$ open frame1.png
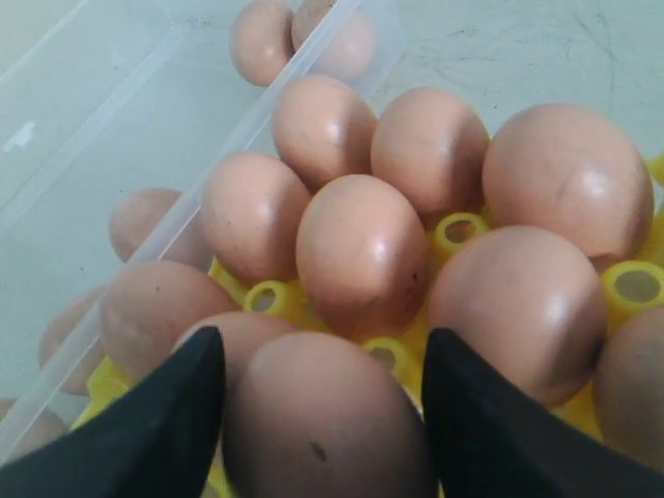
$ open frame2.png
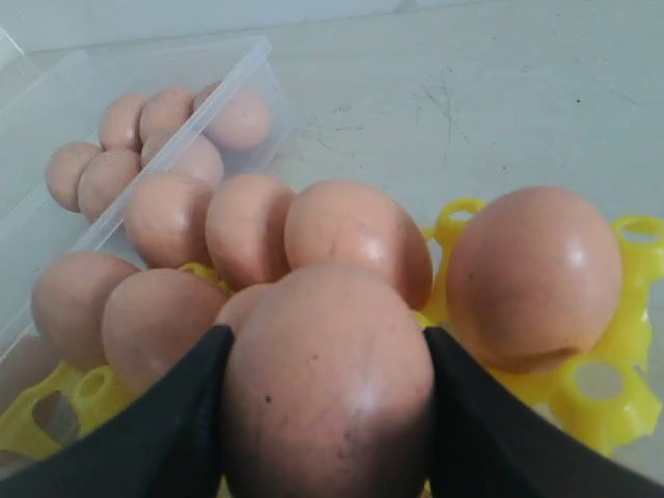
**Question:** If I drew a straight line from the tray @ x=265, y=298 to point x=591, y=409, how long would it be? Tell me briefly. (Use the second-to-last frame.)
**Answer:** Around 9.7cm, point to point.

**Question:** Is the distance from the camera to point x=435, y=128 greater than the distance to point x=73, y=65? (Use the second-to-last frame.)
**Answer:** no

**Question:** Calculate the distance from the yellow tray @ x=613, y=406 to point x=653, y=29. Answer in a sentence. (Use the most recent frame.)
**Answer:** The distance is about 22.7cm.

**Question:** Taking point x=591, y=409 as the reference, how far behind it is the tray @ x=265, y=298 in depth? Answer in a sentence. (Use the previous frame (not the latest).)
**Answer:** It's 4.7cm deeper.

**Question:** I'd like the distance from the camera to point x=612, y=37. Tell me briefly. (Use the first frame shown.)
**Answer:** Close to 24.3cm.

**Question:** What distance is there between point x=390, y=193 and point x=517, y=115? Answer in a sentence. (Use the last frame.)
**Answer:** My estimate is 7.5cm.

